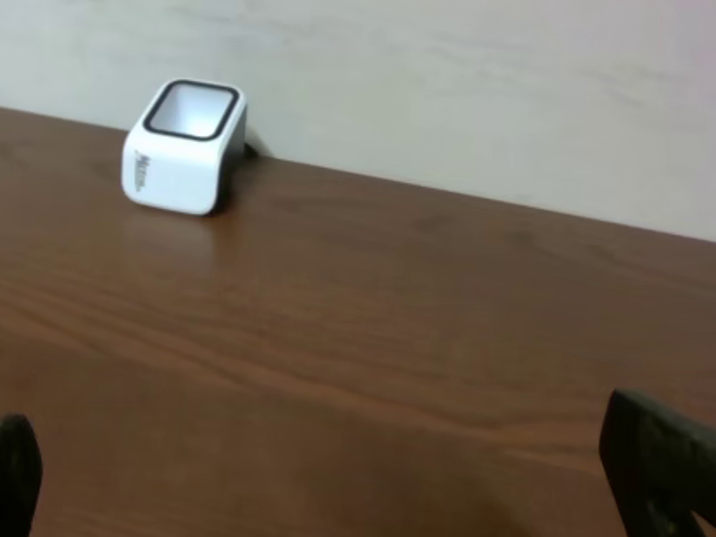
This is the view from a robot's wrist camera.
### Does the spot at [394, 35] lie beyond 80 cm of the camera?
no

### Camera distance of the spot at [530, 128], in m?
Close to 0.561 m.

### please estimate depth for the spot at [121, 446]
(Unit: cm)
That's 27.8 cm.

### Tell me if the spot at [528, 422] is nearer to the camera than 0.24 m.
no

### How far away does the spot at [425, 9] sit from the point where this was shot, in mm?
Approximately 516 mm.

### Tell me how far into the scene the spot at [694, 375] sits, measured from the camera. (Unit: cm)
40.9 cm, roughly.

